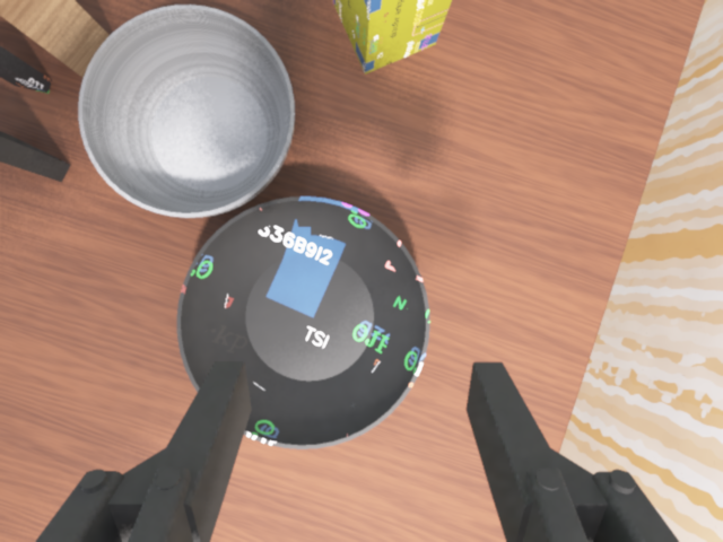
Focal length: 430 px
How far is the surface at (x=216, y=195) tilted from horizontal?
47°.
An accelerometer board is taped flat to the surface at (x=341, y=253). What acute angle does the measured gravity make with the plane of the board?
47°.
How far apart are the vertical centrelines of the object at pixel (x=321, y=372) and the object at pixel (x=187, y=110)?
0.137 m.
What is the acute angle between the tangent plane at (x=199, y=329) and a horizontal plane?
55°.
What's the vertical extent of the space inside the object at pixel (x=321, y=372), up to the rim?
0.035 m.
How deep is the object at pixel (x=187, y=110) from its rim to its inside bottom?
0.040 m.
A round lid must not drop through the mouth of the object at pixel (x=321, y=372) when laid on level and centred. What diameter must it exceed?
0.138 m.
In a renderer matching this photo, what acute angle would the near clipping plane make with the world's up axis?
88°.
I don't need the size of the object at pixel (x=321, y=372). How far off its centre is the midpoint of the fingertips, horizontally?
0.029 m.
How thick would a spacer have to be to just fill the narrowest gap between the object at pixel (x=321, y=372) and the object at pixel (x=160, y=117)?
0.005 m.
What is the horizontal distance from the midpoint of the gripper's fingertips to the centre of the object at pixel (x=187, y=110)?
0.158 m.
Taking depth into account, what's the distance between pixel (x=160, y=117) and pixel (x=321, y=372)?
0.196 m.
